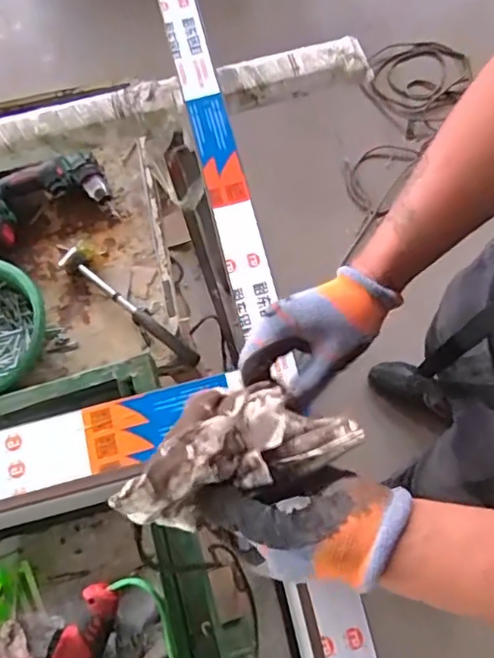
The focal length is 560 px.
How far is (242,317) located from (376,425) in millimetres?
876

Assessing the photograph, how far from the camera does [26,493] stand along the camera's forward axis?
1.843ft

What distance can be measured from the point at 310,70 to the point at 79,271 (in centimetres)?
49.1

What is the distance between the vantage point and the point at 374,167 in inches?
66.63

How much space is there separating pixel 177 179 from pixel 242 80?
0.652ft

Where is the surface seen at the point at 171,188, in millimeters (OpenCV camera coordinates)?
(-121, -227, 901)

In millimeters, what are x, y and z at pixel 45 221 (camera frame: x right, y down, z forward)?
(-362, -196, 1021)

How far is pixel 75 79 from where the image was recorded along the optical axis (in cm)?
197.1

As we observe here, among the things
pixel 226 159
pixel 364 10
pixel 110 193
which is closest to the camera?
pixel 226 159

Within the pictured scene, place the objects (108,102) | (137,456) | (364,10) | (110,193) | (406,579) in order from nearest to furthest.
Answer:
1. (406,579)
2. (137,456)
3. (108,102)
4. (110,193)
5. (364,10)

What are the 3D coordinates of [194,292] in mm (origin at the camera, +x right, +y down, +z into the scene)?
(-142, -101, 1529)

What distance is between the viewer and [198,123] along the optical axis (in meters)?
0.669

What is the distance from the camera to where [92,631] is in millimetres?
684

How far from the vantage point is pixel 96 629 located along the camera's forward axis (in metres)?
0.684

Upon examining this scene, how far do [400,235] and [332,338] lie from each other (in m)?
0.102

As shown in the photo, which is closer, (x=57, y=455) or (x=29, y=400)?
(x=57, y=455)

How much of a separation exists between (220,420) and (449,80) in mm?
1740

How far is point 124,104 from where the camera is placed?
0.765 meters

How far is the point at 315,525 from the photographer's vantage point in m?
0.344

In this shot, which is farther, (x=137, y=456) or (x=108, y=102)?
(x=108, y=102)

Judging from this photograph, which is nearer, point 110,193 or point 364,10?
point 110,193

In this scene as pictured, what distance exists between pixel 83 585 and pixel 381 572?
1.777 feet

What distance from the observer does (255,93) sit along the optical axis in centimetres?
77.1
